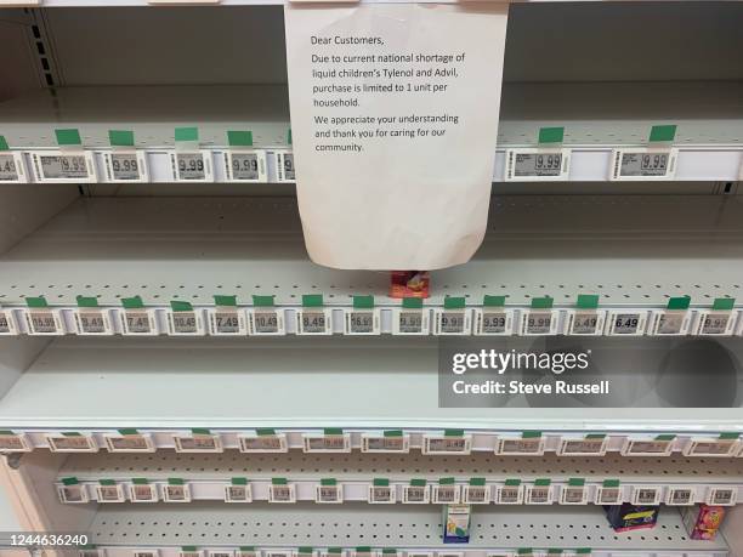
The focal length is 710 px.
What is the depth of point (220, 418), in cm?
102.0
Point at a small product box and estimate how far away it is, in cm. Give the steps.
Pixel: (631, 516)
Endpoints: (606, 516), (657, 516)
Span in the image = 657 - 606 = 51 px
Real span ≈ 8.5 cm
Depth = focal length · real span / span in the image = 710 · 8.5 / 51 = 118.3 cm
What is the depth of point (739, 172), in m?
0.832
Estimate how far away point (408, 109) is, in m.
0.798
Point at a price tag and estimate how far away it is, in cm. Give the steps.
Pixel: (63, 166)
Endpoints: (33, 164), (95, 169)
Span in the image = √((95 - 33)² + (169 - 164)²) = 62 px
Real span ≈ 7.4 cm
Depth = focal length · real span / span in the image = 710 · 7.4 / 62 = 84.7 cm
